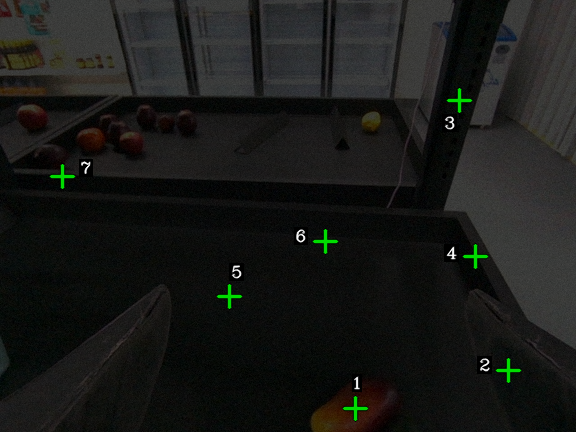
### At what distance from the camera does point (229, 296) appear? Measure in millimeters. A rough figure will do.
659

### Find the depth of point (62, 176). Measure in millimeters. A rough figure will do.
933

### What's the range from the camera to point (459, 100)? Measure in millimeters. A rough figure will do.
653

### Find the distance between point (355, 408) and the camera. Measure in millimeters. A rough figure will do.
438

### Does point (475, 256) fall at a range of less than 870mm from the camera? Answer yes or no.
yes

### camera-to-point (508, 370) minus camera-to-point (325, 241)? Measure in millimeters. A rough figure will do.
-713

